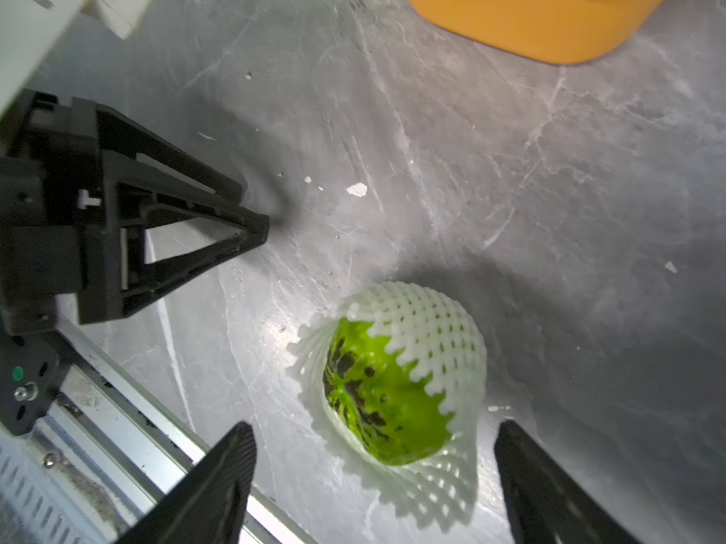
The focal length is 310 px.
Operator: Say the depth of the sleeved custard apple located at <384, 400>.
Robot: 115 millimeters
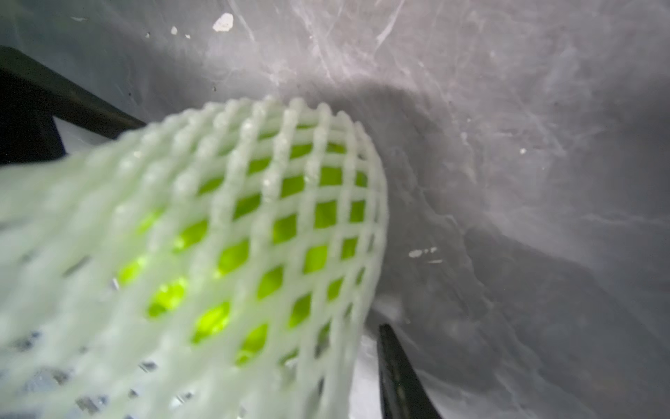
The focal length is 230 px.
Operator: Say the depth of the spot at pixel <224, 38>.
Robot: 125 millimeters
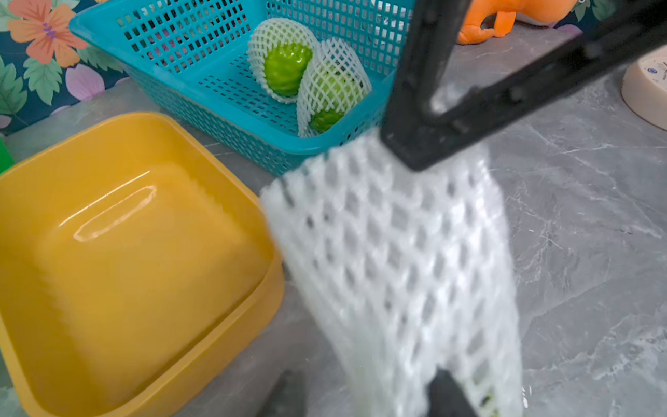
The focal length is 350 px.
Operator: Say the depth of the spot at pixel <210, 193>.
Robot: 348 millimeters
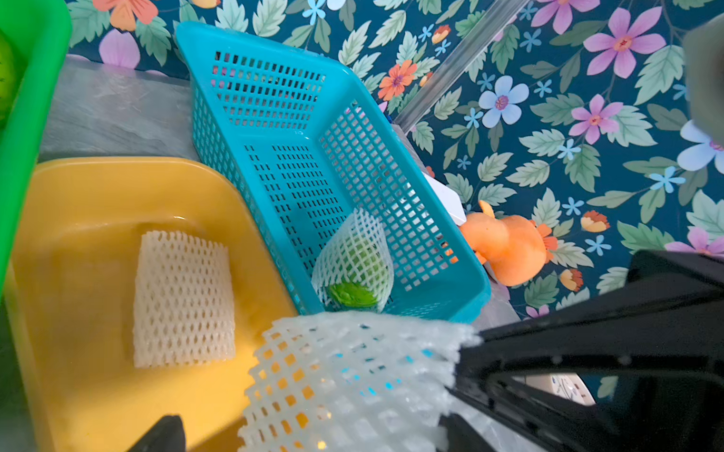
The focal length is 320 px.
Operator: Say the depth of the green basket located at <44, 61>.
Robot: 185 millimeters
